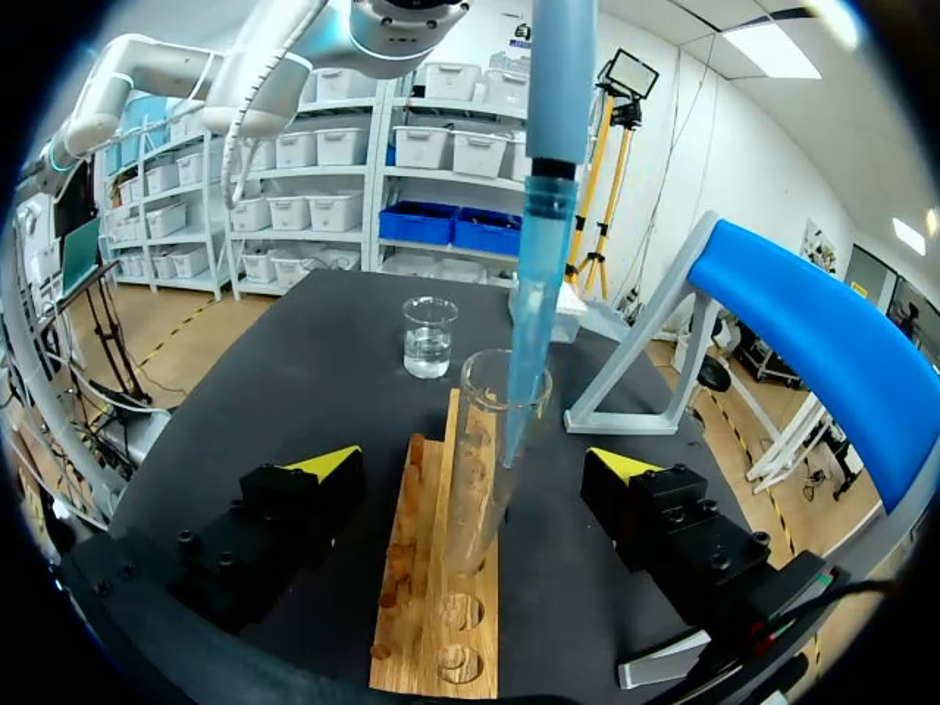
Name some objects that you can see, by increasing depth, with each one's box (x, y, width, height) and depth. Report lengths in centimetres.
- glass beaker: [402, 297, 56, 82]; 37.0 cm
- white storage bin: [485, 69, 44, 40]; 124.1 cm
- white storage bin: [394, 126, 55, 43]; 137.6 cm
- white storage bin: [452, 131, 58, 47]; 138.4 cm
- white storage bin: [276, 132, 41, 37]; 139.2 cm
- white storage bin: [316, 128, 51, 38]; 140.8 cm
- white metal shelf: [385, 166, 139, 28]; 150.7 cm
- white storage bin: [231, 198, 41, 34]; 154.5 cm
- blue plastic bin: [380, 201, 80, 44]; 158.4 cm
- white storage bin: [269, 197, 42, 34]; 158.7 cm
- white storage bin: [308, 192, 55, 40]; 159.4 cm
- blue plastic bin: [452, 209, 69, 47]; 161.6 cm
- white storage bin: [241, 251, 35, 32]; 181.8 cm
- white storage bin: [438, 258, 48, 25]; 209.1 cm

